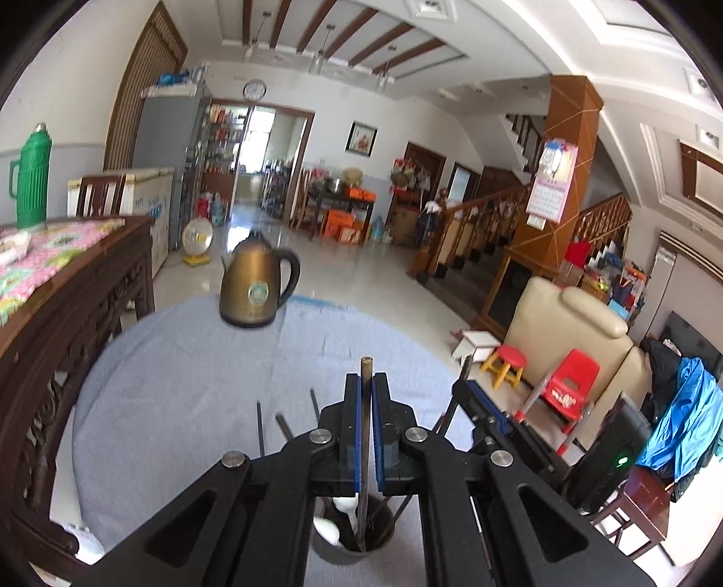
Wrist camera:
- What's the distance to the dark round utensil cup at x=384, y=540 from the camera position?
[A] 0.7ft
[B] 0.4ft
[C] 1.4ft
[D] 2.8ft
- A
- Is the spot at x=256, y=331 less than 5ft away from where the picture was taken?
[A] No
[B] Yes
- B
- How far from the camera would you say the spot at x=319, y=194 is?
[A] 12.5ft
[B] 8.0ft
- A
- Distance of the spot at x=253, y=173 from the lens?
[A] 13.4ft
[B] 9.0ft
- A
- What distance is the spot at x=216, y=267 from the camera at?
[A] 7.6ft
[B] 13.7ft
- A
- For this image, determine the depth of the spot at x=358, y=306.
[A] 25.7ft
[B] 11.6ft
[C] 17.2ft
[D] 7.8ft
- D
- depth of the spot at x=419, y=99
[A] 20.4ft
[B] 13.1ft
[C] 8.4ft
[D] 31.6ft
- B
